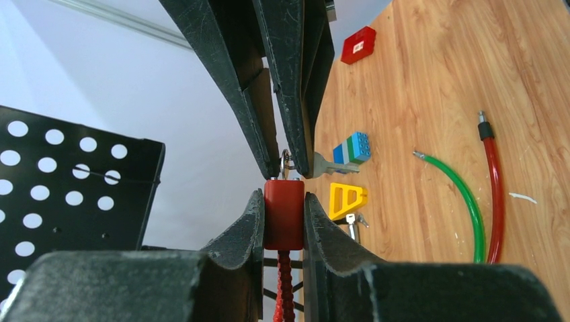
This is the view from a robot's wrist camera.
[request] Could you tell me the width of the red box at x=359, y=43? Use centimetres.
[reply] That'd be about 10.9 centimetres.
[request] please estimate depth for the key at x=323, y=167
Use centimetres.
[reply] Approximately 14.9 centimetres.
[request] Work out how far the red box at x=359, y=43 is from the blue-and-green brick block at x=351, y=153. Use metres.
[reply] Just about 0.312 metres.
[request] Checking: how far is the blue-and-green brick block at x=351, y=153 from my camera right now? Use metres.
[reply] 0.676 metres from the camera.
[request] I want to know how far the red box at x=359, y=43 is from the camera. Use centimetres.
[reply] It's roughly 76.5 centimetres from the lens.
